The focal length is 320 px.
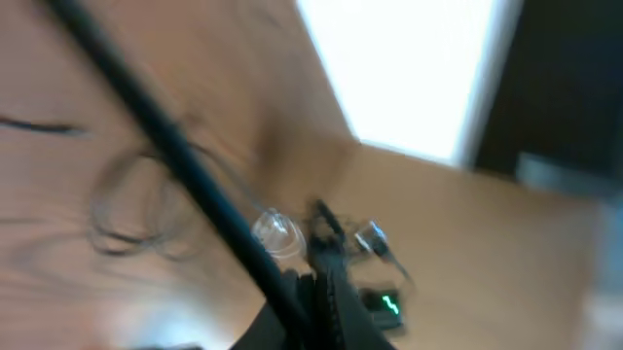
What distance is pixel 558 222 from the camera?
890mm

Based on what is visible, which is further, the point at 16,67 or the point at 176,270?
the point at 176,270

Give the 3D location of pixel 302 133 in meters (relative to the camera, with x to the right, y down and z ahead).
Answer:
(-0.027, -0.098, 0.747)

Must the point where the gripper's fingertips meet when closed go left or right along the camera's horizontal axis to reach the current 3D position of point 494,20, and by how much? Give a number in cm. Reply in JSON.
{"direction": "right", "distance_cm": 33.3}

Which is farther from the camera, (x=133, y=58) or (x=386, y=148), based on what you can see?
(x=386, y=148)

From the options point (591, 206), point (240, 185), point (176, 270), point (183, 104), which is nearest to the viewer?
point (183, 104)

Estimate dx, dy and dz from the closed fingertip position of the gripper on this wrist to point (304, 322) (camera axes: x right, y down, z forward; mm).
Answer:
(-1, -2, -28)

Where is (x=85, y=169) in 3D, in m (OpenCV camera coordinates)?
(-0.268, -0.007, 0.367)

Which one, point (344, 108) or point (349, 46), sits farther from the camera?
point (344, 108)

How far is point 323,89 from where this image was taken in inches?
30.20

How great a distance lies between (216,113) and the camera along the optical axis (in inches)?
19.98

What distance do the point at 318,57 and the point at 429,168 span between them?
584 millimetres

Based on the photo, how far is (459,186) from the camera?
101.9 centimetres

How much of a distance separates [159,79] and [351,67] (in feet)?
1.613

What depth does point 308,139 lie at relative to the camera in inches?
30.77

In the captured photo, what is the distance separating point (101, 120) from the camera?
36.5cm

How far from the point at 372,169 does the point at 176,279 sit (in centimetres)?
77.7

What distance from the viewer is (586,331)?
0.779 meters

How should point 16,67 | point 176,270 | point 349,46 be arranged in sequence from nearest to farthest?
point 16,67, point 176,270, point 349,46

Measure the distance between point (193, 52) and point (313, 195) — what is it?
55.0 cm

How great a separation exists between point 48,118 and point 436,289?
962mm

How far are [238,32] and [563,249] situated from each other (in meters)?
0.981

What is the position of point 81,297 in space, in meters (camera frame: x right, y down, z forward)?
(-0.305, 0.160, 0.411)

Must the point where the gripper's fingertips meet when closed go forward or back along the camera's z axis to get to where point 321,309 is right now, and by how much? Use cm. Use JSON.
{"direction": "back", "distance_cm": 1.9}

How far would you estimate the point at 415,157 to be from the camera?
3.569 ft

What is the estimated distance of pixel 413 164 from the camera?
3.616 ft

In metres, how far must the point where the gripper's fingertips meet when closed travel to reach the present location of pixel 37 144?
0.368
